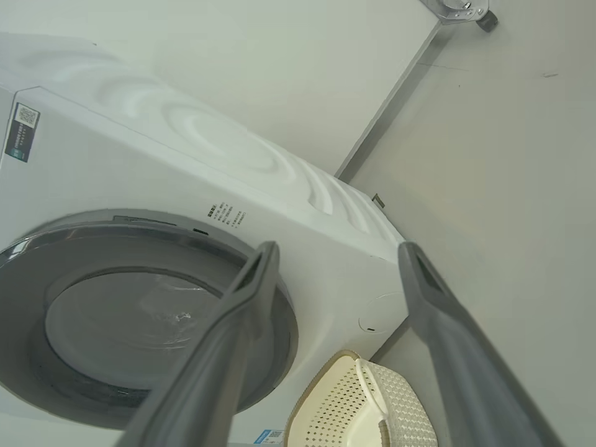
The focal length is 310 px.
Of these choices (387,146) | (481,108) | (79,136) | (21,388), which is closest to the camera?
(79,136)

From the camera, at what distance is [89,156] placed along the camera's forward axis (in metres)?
0.37

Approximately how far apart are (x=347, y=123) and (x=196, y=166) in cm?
65.4

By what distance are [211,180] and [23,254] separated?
23.3 centimetres

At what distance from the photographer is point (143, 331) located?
0.56 m

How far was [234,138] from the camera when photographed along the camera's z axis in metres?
0.63

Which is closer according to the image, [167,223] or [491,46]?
[167,223]

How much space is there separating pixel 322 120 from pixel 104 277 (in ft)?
2.36

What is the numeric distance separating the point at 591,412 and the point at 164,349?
25.71 inches

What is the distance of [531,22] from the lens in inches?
25.46

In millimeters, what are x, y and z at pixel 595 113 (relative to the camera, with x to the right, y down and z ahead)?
(463, -174, 429)

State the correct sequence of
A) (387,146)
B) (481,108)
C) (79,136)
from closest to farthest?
(79,136)
(481,108)
(387,146)

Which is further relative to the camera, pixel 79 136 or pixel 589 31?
pixel 589 31

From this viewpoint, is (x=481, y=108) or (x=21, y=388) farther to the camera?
(x=481, y=108)

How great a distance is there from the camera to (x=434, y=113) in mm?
836

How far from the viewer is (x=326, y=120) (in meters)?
0.94

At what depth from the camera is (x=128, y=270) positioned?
16.71 inches

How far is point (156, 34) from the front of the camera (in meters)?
0.81

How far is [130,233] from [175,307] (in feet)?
0.72

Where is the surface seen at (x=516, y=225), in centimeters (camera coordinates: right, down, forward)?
(36.0, 0.1, 46.5)

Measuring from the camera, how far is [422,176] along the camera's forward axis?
756mm

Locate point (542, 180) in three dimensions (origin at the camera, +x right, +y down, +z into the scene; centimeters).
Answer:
(39.9, -7.3, 45.9)

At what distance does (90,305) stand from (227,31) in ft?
2.36
